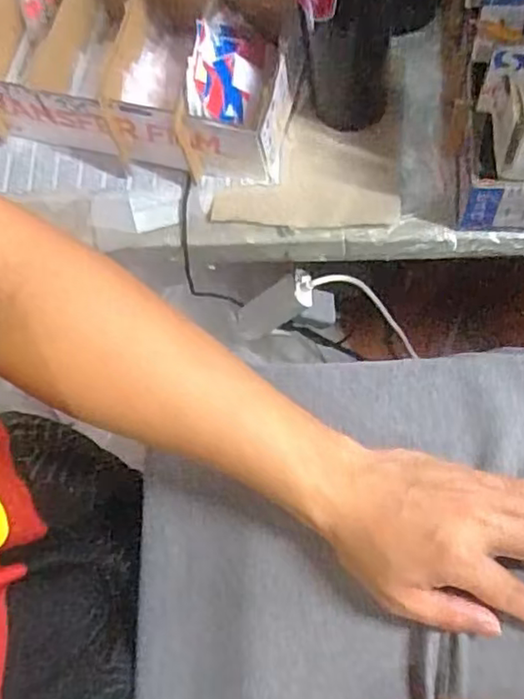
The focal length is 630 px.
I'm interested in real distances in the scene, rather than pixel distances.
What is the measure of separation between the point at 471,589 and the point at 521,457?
9.9 centimetres

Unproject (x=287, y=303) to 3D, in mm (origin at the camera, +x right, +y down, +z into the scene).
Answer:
(33, -48, 707)

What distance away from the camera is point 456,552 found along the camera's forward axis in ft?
1.036

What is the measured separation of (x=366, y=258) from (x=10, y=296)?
389 mm

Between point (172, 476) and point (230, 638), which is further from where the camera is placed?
point (172, 476)

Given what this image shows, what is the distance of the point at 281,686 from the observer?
36.3cm

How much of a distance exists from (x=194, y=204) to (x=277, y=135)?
10.3cm

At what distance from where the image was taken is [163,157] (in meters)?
0.652

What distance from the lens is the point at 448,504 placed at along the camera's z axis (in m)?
0.334

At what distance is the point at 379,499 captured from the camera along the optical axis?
341mm

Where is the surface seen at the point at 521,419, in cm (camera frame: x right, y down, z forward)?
(16.9, 4.6, 38.4)

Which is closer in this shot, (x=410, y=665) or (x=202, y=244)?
(x=410, y=665)

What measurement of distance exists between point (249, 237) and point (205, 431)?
12.50 inches

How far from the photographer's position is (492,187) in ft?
1.684

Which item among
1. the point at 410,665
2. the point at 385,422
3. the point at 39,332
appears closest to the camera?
the point at 39,332

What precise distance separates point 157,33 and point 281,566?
53.3cm

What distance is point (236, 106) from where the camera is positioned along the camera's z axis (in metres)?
0.613

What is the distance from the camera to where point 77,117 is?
0.637 meters

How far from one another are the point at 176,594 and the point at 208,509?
0.186ft

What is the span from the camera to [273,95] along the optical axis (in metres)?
0.577

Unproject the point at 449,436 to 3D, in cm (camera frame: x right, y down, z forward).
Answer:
(12.4, 5.8, 39.4)

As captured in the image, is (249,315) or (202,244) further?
(249,315)

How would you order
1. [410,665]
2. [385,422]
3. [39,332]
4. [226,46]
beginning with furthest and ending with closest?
[226,46], [385,422], [410,665], [39,332]
